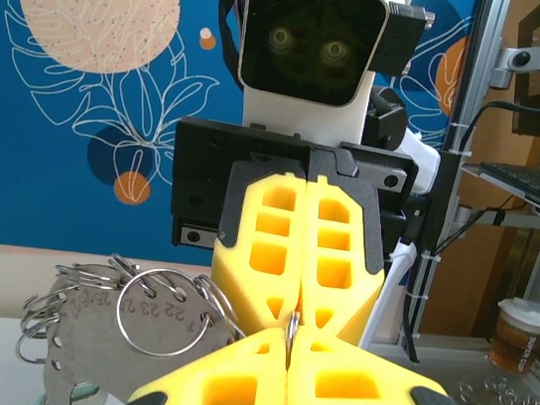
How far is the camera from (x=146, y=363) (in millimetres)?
111

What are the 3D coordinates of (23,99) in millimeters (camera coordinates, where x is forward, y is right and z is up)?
(646, -404, 168)

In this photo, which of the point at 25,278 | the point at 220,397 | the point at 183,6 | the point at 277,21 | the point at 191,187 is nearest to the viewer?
the point at 220,397

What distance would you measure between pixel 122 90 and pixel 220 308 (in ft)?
2.07

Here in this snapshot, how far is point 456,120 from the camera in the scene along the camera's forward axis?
0.68 m

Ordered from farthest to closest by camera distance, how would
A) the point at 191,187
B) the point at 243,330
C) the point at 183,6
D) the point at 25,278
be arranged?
the point at 25,278
the point at 183,6
the point at 191,187
the point at 243,330

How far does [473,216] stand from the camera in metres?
0.72

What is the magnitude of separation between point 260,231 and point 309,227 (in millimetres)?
15

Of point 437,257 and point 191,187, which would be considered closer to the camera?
point 191,187

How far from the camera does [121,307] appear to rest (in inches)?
4.36

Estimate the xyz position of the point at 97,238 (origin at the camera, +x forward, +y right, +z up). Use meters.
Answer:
(0.713, -0.311, -0.066)

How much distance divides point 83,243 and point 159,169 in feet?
0.65

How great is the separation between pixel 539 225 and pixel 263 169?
0.83 metres

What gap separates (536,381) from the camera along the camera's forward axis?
0.73 m

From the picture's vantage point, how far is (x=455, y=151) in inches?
26.96

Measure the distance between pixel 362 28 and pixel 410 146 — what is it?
0.31m

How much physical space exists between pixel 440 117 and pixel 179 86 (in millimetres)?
464

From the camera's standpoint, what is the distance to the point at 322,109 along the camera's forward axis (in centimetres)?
15.1

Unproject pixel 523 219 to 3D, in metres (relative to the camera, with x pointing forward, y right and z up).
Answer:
(0.751, 0.502, -0.034)

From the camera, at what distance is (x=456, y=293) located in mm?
1039

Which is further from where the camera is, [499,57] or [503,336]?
[503,336]

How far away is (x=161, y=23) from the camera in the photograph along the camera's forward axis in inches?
24.73

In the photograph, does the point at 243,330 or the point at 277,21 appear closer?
the point at 243,330
